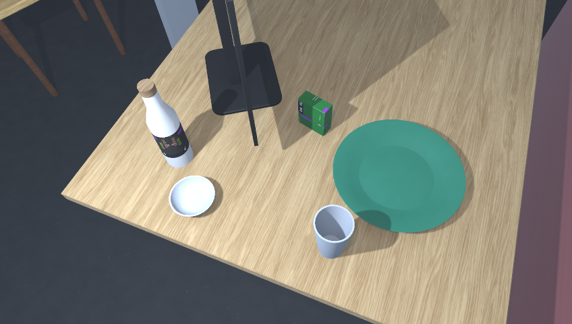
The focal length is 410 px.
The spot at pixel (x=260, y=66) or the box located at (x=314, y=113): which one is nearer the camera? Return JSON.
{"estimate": "box located at (x=314, y=113)"}
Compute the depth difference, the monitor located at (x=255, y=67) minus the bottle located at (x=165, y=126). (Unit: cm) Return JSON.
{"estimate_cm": 25}
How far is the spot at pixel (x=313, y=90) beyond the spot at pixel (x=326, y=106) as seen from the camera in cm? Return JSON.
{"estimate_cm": 13}
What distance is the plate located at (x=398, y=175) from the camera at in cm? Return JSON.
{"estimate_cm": 85}
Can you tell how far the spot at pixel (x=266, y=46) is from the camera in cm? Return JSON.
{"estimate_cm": 106}
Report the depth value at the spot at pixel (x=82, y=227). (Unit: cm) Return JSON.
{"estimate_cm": 156}
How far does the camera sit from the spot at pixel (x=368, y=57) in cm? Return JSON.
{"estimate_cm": 104}
